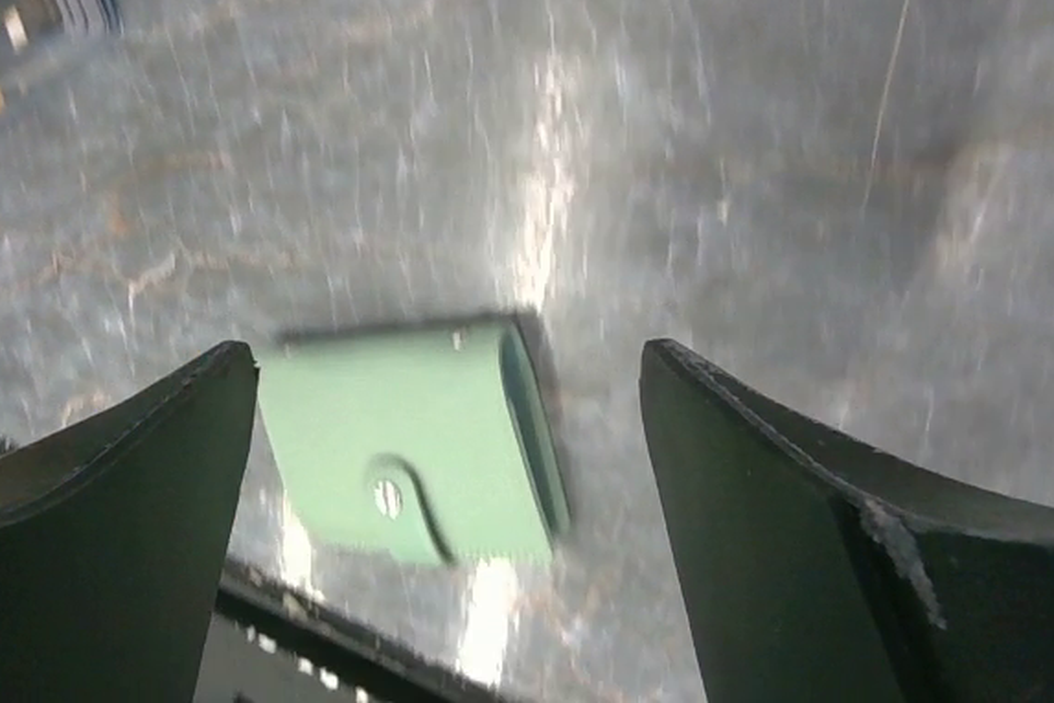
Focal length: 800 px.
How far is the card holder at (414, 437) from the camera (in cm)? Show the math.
Real size ≈ 8.5 cm
Edge pixels: (401, 322), (425, 566)
Size in the image = √((425 - 401)² + (566 - 322)²) = 245 px
Depth = focal length · real size / size in the image = 800 · 8.5 / 245 = 27.8 cm
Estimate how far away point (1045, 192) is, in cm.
17.9
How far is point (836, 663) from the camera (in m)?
0.075
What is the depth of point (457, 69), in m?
0.239
